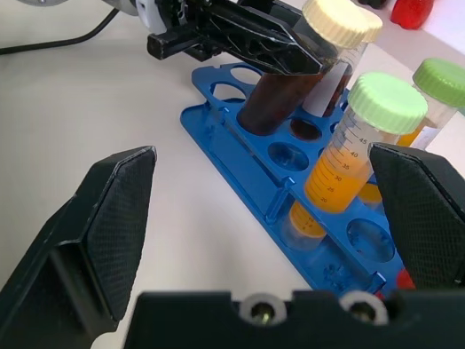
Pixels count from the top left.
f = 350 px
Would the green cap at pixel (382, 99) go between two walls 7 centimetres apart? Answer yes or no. yes
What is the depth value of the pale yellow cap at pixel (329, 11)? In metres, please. 0.185 metres, roughly.
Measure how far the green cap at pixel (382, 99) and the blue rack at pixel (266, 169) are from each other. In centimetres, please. roughly 8.7 centimetres
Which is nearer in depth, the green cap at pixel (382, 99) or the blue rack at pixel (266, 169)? The green cap.
